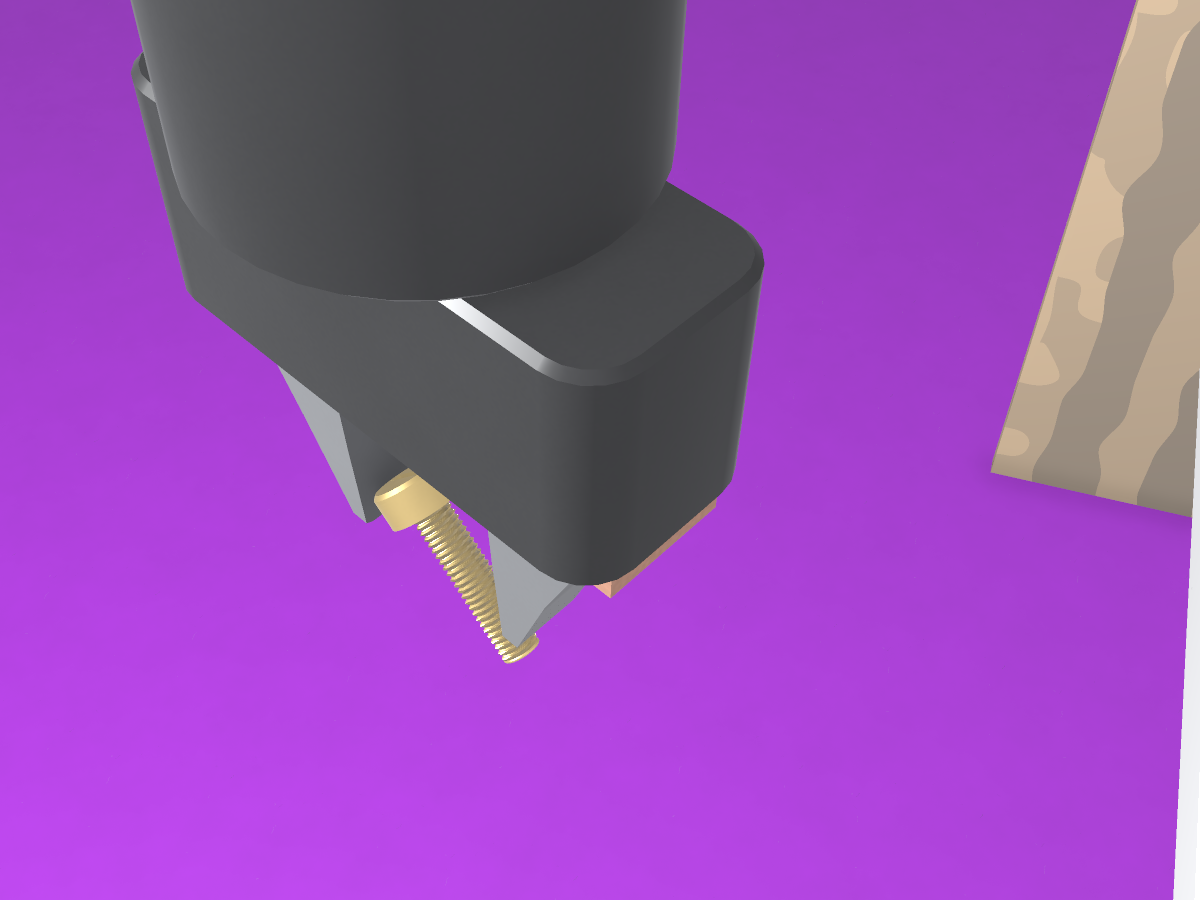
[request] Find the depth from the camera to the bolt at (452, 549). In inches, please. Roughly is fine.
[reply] Approx. 10 in.
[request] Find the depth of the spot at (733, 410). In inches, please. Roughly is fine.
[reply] Approx. 8 in.
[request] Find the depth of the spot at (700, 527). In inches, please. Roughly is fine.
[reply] Approx. 66 in.
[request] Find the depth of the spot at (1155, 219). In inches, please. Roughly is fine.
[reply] Approx. 56 in.
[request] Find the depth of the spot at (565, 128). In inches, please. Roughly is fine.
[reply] Approx. 6 in.
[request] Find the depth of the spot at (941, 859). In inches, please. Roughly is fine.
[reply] Approx. 56 in.
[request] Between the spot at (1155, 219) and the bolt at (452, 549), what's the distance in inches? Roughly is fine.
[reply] Approx. 52 in.
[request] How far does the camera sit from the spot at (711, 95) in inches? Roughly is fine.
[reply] Approx. 88 in.
